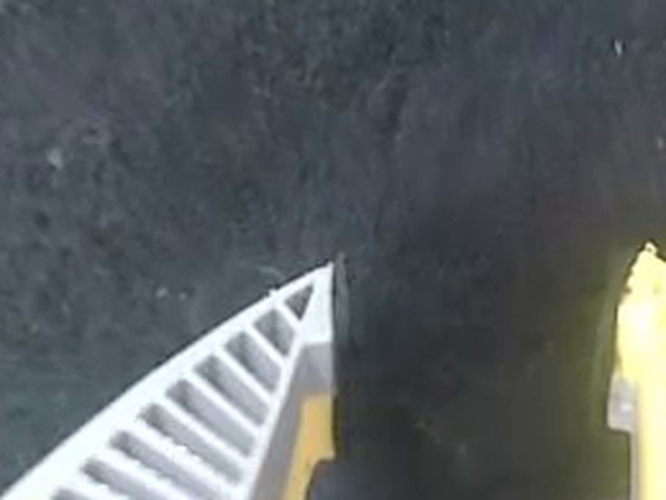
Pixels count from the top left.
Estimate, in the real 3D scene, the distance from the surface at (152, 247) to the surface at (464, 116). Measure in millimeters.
roughly 36 mm

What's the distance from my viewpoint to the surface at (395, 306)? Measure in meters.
0.127 m from the camera.

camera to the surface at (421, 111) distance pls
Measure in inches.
4.9 in.

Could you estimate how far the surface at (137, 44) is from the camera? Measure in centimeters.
It's roughly 12.7 cm from the lens.

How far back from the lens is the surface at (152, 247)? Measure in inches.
Maybe 5.1 in.

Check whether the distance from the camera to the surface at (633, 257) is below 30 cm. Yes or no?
Yes

